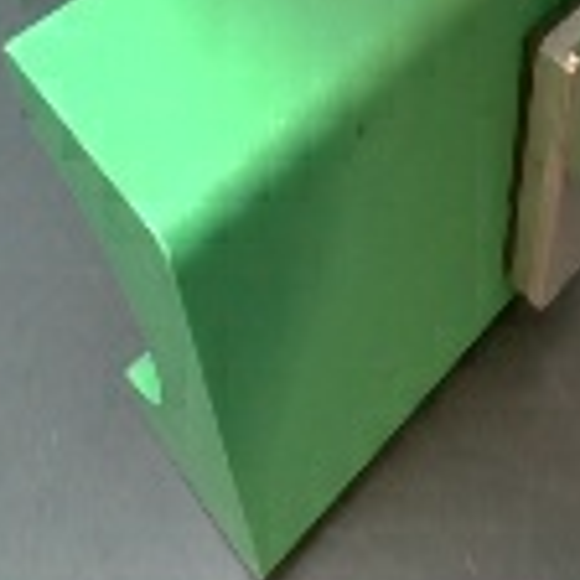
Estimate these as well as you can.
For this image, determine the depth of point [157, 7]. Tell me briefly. Around 0.102m.
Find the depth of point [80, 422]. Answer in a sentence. Point [80, 422] sits about 0.146m away.
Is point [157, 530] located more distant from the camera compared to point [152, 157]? yes
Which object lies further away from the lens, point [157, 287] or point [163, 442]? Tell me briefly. Point [163, 442].
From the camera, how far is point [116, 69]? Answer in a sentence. That's 0.097m.
